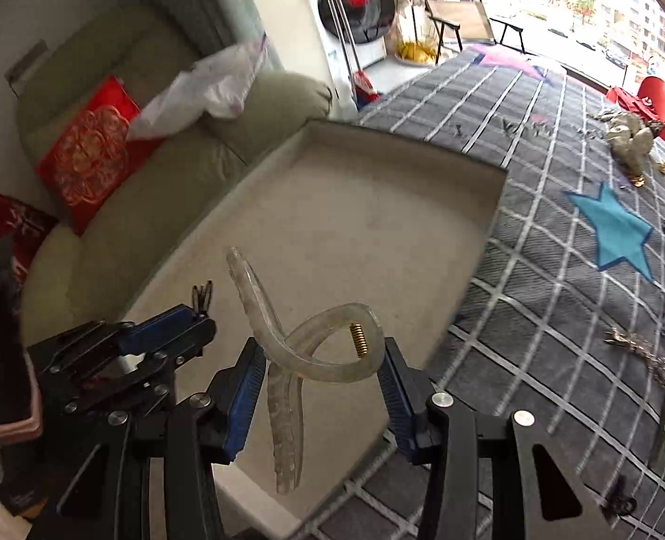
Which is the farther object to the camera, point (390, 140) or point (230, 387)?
point (390, 140)

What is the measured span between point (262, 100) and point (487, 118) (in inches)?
16.35

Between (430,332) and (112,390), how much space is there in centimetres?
18.5

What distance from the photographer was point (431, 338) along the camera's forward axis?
172 mm

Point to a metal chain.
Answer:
(636,346)

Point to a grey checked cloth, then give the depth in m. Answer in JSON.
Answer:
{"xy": [538, 281], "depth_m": 0.176}

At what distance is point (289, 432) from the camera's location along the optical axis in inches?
4.22

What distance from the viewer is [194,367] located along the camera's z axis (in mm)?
194

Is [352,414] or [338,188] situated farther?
[338,188]

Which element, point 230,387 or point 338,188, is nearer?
point 230,387

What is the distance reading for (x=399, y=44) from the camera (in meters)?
1.545

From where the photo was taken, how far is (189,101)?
1.577ft

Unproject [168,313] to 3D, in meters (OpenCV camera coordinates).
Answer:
(-0.110, 0.029, 0.170)

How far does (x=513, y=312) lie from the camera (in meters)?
0.169

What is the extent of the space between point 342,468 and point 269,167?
0.856ft

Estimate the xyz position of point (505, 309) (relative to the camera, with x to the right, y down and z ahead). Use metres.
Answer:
(0.118, 0.027, 0.171)

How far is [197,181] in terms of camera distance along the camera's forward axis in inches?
19.02

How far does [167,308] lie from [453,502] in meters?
0.254

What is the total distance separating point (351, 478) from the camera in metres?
0.140
